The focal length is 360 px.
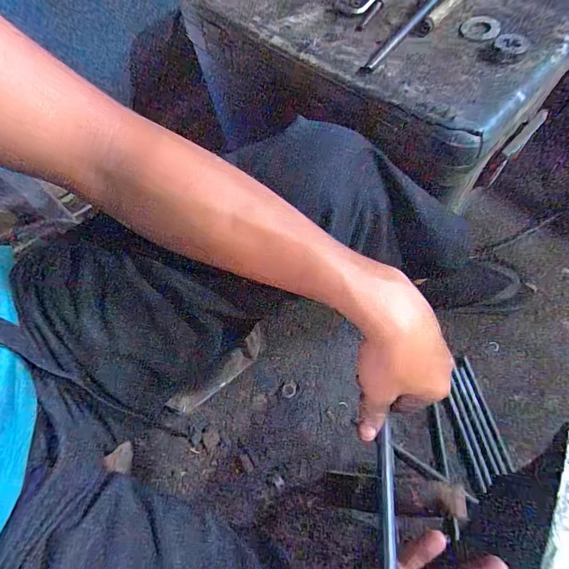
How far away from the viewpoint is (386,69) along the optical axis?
42.1 centimetres

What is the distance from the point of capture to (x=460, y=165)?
1.315ft

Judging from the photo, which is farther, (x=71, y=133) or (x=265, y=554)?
(x=265, y=554)

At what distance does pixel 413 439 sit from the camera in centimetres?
59.5

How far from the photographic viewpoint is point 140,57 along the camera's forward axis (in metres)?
0.569

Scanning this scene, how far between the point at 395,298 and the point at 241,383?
470 millimetres

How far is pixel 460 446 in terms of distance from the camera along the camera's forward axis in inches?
22.60

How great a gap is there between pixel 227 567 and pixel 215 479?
0.116 m

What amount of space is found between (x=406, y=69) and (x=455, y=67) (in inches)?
1.99

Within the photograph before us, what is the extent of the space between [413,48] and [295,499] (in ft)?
2.107

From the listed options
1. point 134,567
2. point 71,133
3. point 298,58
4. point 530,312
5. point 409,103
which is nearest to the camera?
point 71,133

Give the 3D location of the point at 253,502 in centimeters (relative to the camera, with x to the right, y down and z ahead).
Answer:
(-4.8, 34.2, 57.1)

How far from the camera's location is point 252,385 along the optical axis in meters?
0.653

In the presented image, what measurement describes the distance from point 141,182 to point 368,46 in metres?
0.344

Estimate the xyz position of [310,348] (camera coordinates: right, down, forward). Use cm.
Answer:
(4.7, 11.6, 65.9)

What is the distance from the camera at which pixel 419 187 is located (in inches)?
17.66

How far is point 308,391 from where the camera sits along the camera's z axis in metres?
0.642

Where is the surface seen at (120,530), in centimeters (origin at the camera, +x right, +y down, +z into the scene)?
(-23.8, 35.7, 52.8)

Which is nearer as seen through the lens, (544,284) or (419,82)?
(419,82)

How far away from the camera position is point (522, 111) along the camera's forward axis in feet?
1.297

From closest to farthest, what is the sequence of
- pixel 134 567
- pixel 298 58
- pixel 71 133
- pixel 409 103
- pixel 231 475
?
pixel 71 133 → pixel 409 103 → pixel 298 58 → pixel 134 567 → pixel 231 475

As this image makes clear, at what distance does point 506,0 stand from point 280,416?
661 millimetres

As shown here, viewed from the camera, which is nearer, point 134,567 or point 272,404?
point 134,567
